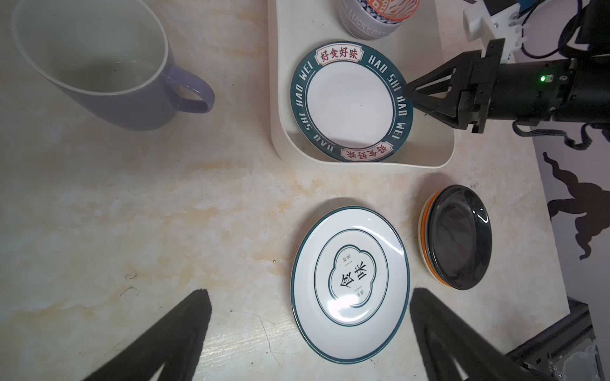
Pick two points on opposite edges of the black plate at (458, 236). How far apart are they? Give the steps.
True size ≈ 15.0 cm
Edges: (452, 286), (466, 187)
Size in pixels = sqrt((466 - 452)^2 + (286 - 187)^2) = 100 px
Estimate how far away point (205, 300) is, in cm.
9.4
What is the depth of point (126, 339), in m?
0.20
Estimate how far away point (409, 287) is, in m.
0.31
